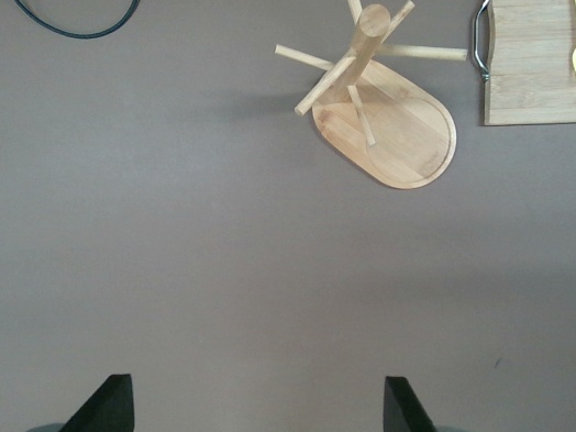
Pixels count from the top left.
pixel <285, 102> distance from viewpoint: 62.2 centimeters
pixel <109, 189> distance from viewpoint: 63.7 centimeters
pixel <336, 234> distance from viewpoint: 63.5 centimeters
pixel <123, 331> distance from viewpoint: 65.4 centimeters
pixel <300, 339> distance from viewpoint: 64.8 centimeters
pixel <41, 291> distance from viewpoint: 65.2 centimeters
